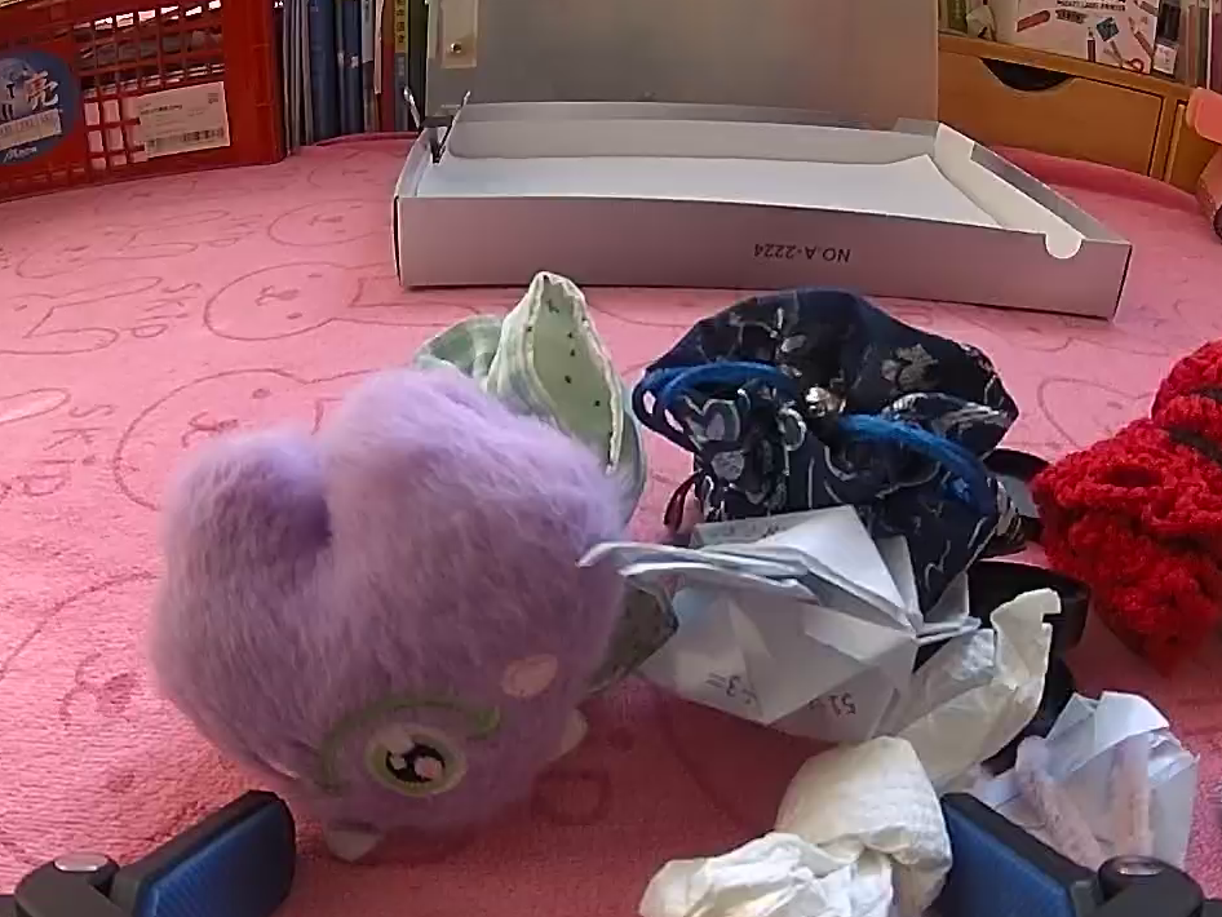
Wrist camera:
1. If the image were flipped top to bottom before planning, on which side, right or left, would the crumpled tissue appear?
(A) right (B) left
A
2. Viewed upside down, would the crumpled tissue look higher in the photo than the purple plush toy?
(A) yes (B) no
A
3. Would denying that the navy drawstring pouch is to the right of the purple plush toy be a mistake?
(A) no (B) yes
B
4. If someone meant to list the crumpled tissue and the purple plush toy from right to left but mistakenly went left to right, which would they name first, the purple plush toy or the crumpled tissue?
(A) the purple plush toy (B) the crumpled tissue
A
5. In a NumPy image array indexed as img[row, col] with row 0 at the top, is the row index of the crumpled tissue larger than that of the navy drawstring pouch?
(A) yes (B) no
A
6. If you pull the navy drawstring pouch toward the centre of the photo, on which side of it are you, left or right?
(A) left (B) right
A
